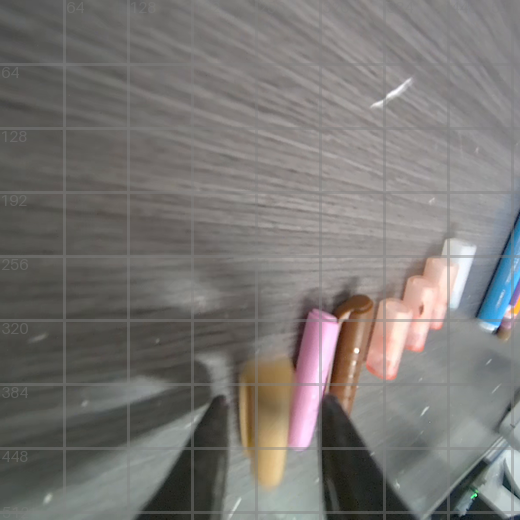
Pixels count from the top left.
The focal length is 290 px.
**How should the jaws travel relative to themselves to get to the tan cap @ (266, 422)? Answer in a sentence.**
The gripper-frame move from the fingertips to the tan cap @ (266, 422) is 1 mm to the left, 7 mm down and 3 mm forward.

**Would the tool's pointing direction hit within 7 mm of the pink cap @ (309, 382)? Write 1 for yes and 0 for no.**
0

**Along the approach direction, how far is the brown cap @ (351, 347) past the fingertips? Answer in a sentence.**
The approach-axis offset between the TCP and the brown cap @ (351, 347) is 32 mm.

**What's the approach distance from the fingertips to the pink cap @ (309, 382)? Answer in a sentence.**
The along-axis distance from the fingertips to the pink cap @ (309, 382) works out to 18 mm.

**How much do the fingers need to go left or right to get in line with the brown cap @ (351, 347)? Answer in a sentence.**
The lateral shift required before the jaws line up with the brown cap @ (351, 347) is 35 mm to the right.

